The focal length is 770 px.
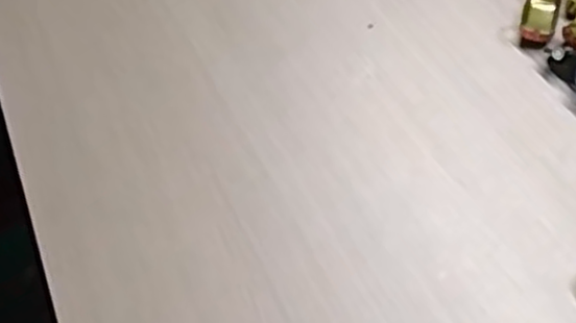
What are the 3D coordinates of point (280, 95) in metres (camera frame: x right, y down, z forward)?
(-0.005, -0.046, 0.542)

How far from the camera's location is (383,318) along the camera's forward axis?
419 millimetres

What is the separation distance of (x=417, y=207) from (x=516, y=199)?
6.1 centimetres

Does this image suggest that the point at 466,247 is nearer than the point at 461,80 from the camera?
Yes

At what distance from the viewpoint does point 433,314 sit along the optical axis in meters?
0.419

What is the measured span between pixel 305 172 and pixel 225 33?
152 millimetres

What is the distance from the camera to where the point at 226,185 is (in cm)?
49.9

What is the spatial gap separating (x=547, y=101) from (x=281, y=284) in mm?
224

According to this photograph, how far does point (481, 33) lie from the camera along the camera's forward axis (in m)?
0.570

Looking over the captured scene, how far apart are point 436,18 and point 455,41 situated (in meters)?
0.030

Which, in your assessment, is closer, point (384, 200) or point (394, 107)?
point (384, 200)

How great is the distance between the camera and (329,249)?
0.456 metres

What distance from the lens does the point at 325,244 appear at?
45.8 cm

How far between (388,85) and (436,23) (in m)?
0.079

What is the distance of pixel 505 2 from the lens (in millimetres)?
593

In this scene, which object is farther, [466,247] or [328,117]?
[328,117]

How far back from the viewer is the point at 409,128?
0.512 m

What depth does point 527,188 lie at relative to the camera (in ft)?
1.540

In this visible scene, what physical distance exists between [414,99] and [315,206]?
0.370ft

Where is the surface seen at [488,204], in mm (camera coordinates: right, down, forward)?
(122, 27, 463)

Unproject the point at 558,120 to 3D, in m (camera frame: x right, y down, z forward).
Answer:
(0.183, -0.027, 0.505)
